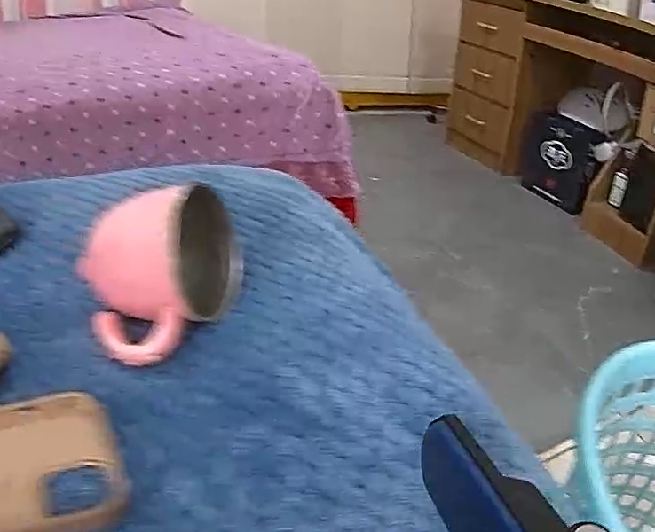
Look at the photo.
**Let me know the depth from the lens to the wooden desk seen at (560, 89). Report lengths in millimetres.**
about 1994 millimetres

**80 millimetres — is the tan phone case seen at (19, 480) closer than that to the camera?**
nope

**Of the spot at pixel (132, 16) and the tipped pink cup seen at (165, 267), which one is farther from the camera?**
the spot at pixel (132, 16)

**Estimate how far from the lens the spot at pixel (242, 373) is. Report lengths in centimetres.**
about 27.0 centimetres

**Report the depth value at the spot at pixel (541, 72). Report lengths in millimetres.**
about 1939 millimetres

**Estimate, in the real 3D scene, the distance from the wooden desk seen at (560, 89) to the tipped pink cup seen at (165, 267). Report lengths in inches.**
about 84.1 inches

